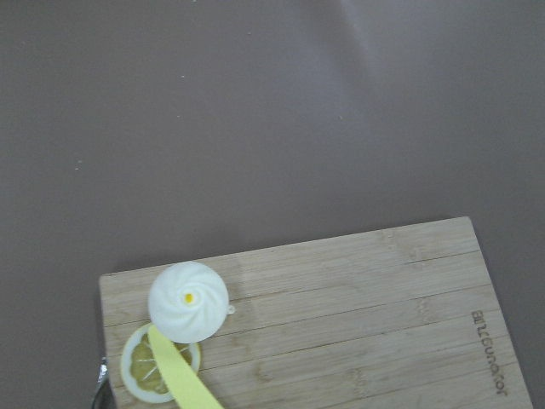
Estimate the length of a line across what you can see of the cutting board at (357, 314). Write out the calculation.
Real size ≈ 23.4 cm
Edges: (233, 315), (501, 313)
Size in pixels = √((501 - 233)² + (315 - 313)²) = 268 px
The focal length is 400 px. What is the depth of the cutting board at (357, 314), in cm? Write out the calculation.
Distance = focal length × real size / size in pixels = 400 × 23.4 / 268 = 34.9 cm
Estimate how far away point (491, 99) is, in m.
0.430
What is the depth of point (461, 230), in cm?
36.5
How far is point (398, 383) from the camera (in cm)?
31.8
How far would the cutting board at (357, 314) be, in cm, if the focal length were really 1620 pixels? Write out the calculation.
Distance = focal length × real size / size in pixels = 1620 × 23.4 / 268 = 141.4 cm
